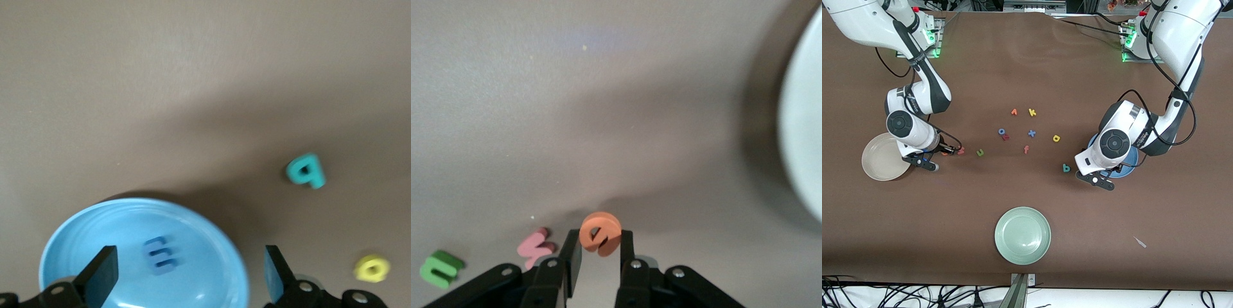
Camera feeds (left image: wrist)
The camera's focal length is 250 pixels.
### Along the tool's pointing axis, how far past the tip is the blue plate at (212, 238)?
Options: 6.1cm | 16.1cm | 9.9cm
6.1cm

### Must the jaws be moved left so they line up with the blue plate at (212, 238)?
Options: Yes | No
No

